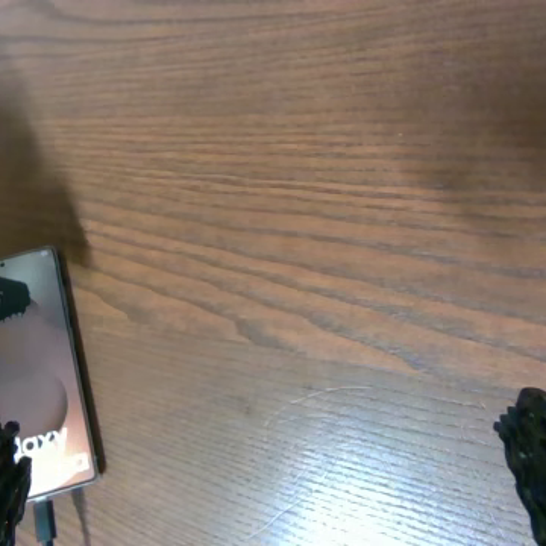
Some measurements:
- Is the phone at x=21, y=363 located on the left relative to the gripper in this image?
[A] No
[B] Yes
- B
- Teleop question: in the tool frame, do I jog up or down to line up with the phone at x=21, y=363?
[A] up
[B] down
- B
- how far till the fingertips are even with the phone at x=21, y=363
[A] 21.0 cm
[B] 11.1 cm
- A
